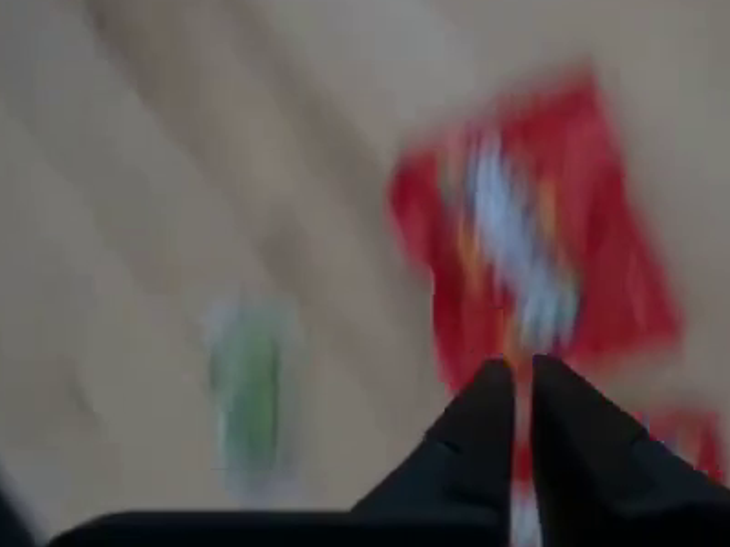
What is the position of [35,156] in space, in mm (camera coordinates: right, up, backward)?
(-116, 42, -230)

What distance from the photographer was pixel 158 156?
0.697 ft

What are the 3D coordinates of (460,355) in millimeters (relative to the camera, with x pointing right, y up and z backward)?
(28, -24, -172)

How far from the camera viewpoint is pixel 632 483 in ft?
0.187

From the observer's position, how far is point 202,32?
20.0 cm

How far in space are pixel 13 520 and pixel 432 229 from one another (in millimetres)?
216

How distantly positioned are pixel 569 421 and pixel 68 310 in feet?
0.689

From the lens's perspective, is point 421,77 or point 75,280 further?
point 75,280

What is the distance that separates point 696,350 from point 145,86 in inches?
7.62

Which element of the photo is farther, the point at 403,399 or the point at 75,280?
the point at 75,280

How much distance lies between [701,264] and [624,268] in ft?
0.075

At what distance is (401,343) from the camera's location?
0.191m

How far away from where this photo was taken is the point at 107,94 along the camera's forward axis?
216 millimetres

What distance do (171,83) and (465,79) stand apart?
0.099 metres

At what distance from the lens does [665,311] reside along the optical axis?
0.157m

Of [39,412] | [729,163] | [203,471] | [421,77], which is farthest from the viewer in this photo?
[39,412]

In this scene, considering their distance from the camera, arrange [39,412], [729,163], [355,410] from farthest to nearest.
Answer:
[39,412], [355,410], [729,163]

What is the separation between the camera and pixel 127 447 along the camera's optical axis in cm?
23.5

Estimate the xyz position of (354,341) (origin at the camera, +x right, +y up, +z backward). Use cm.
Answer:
(-0.3, -2.2, -19.7)

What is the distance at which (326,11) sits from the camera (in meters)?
0.185

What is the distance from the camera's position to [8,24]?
22.6 cm

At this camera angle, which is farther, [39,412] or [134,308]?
[39,412]

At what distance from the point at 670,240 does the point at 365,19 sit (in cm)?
11.1
